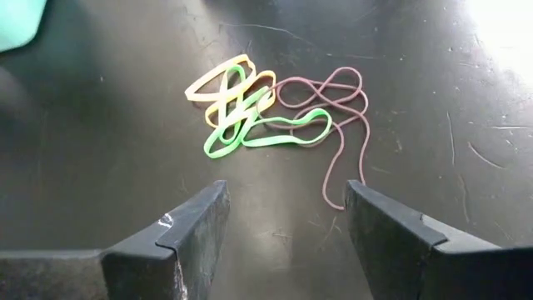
Query: Should the hand be moved left or right to match up with the teal basket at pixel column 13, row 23?
Result: left
Query: What advance is still needed to bring the fingertips level with the teal basket (millimetres)?
Result: about 266 millimeters
